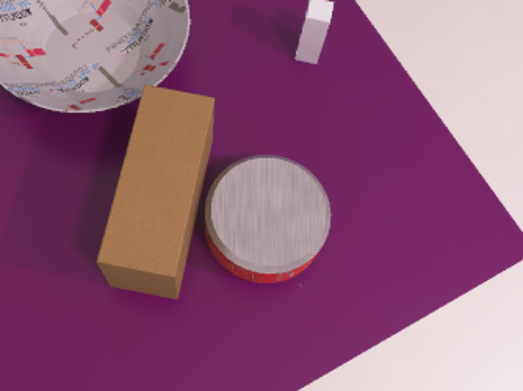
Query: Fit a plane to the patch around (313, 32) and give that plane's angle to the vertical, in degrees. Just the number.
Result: 0
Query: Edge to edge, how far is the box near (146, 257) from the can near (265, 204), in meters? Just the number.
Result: 0.006
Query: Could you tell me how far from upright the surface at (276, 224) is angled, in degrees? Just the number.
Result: 90
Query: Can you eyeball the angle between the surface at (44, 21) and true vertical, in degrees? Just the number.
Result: 45
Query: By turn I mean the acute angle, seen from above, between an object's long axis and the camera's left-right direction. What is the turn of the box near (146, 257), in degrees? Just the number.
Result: 80
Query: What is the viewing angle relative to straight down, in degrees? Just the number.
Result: 22
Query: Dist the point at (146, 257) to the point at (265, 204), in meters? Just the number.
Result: 0.093
